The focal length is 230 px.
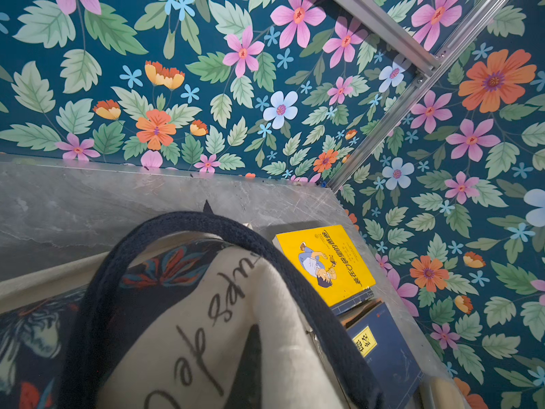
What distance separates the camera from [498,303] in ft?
1.635

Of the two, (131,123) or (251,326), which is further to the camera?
(131,123)

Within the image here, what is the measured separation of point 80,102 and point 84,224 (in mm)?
182

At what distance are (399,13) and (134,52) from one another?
481 mm

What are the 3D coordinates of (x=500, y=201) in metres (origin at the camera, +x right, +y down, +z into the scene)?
(0.484, -0.005, 0.493)

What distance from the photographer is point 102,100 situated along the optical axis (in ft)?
1.208

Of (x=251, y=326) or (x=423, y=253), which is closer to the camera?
(x=251, y=326)

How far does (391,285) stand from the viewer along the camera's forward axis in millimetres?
673

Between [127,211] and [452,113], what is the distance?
733 millimetres

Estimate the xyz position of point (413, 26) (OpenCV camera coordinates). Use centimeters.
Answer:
(29.0, -34.2, 47.9)

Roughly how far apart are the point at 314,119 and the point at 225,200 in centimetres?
29.1

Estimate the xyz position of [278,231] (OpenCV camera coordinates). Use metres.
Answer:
(0.014, 0.062, 0.544)

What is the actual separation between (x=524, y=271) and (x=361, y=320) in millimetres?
354

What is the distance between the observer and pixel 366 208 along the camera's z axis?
0.736 m

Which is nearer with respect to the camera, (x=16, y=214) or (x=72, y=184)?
(x=16, y=214)

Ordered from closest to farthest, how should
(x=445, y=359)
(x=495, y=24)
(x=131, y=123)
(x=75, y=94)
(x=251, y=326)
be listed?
(x=251, y=326) → (x=75, y=94) → (x=131, y=123) → (x=495, y=24) → (x=445, y=359)

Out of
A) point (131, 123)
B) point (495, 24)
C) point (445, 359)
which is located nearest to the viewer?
point (131, 123)

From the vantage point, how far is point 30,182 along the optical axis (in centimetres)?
34.5

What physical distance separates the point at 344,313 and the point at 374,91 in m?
0.498

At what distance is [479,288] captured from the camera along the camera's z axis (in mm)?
522

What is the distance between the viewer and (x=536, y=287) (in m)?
0.455

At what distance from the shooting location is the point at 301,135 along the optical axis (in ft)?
1.951

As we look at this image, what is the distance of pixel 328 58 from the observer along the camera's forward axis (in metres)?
0.469
